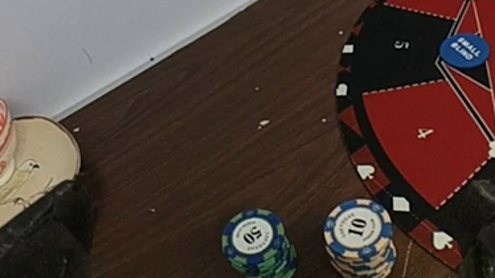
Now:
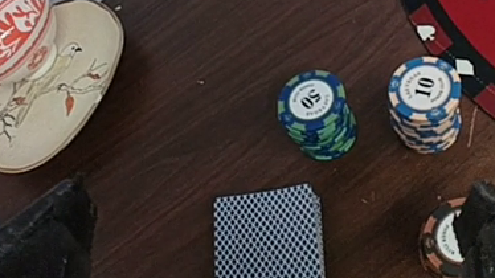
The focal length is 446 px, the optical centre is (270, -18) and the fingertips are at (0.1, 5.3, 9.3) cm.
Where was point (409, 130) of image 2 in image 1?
[344, 265]
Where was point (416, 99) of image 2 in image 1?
[349, 238]
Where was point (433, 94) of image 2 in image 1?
[365, 234]
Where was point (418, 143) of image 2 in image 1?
[354, 276]
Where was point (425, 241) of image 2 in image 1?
out of view
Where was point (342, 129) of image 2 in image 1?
[282, 262]
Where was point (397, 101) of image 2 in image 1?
[331, 240]
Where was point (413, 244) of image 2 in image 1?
out of view
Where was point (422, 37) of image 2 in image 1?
[362, 176]
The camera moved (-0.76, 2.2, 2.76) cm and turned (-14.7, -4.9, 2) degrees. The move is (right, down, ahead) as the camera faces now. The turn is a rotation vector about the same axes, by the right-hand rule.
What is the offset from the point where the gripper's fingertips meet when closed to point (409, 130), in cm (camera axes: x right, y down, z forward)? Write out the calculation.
Match in image 1: (344, 265)
Lens distortion: noticeable, but triangulation still works here
With the camera's turn undone = (344, 265) rotated by (14.7, 4.9, -2) degrees = (380, 125)
Disparity in x = 380 − 409 = -29 px
Pixels from centre = 380 − 270 = 110 px
Depth = (focal length × move right − pixels from centre × move ahead) ÷ disparity = (446 × (-0.76) − 110 × 2.76) ÷ (-29) = (-338.96 − 303.6) ÷ (-29) = -642.56 ÷ (-29) = 22.2 cm
Right of the camera ≈ 7.4 cm
Down from the camera ≈ 7.9 cm
Offset = (right, down, depth) − fingertips = (7.4, 7.9, 22.2) − (0.1, 5.3, 9.3) = (7.3, 2.6, 12.9) cm
Would the fingertips close on that exact spot? no
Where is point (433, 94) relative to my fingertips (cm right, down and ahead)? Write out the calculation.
Match in image 1: (365, 234)
Lens distortion: too large to triangulate
Depth ≈ 22.3 cm
Right of the camera ≈ 8.7 cm
Down from the camera ≈ 6.0 cm
Offset = (right, down, depth) − fingertips = (8.7, 6.0, 22.3) − (0.1, 5.3, 9.3) = (8.6, 0.7, 13.0) cm
Would the fingertips close on that exact spot? no
